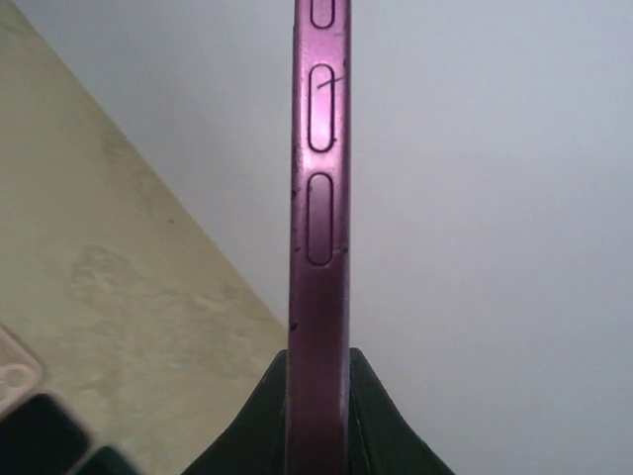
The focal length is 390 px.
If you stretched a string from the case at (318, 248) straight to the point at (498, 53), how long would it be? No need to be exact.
43 cm
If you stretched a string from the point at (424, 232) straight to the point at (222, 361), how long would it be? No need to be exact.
31 cm
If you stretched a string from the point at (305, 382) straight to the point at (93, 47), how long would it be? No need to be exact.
69 cm
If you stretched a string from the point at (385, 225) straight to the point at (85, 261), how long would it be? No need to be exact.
37 cm
